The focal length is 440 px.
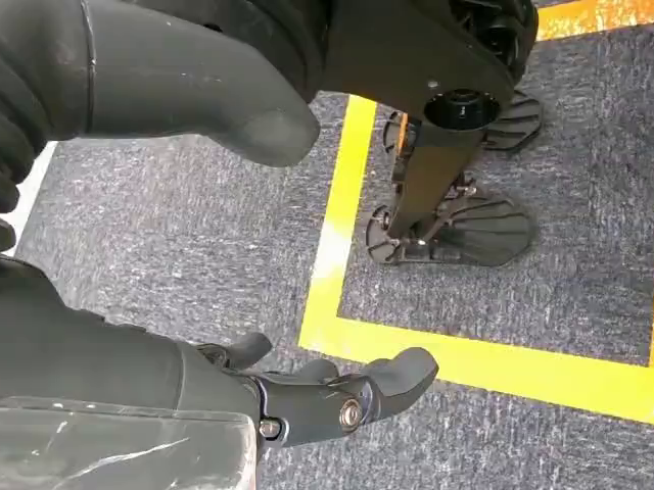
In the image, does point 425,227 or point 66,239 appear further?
point 66,239

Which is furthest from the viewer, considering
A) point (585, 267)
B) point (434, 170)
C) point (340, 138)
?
point (340, 138)

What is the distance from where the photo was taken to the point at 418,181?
1.320ft

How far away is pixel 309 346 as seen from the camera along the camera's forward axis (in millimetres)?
665

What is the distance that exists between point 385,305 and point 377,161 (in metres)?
0.227

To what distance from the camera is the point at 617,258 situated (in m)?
0.511

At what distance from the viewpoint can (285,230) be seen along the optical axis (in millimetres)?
742

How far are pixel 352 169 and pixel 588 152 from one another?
32.6cm

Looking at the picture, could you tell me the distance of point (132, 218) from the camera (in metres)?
0.931

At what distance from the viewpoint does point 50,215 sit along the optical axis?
1082mm

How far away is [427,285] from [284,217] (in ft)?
0.896

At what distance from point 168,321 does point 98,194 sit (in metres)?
0.403

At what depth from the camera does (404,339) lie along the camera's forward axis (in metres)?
0.602

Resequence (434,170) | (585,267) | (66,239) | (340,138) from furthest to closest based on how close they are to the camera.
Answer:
(66,239)
(340,138)
(585,267)
(434,170)

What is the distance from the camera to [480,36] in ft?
0.833

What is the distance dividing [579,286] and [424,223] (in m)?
0.194

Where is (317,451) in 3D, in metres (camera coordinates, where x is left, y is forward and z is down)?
(0.014, 0.617, 0.290)

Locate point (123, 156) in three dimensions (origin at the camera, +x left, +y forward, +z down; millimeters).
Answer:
(468, 1006, -203)

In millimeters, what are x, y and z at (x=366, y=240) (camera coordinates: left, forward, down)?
(-59, 667, -7)

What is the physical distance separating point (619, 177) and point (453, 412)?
34.9 cm

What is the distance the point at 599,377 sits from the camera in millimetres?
490

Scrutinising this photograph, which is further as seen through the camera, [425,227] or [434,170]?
[425,227]

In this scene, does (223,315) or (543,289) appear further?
(223,315)
